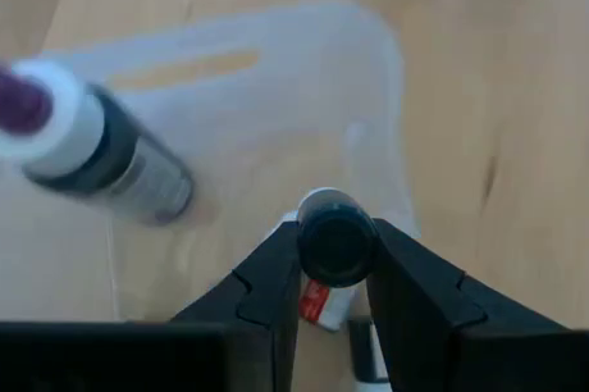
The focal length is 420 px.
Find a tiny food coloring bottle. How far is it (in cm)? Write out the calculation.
Pixel: (330, 245)
Endpoints: (298, 238), (375, 238)
Apparent span = 375 − 298 = 77 px
Actual span ≈ 1.7 cm
Distance = focal length × actual span ÷ apparent span = 420 × 1.7 ÷ 77 = 9.3 cm
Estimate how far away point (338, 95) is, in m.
0.212
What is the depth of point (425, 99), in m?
0.209
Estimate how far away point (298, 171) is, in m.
0.203
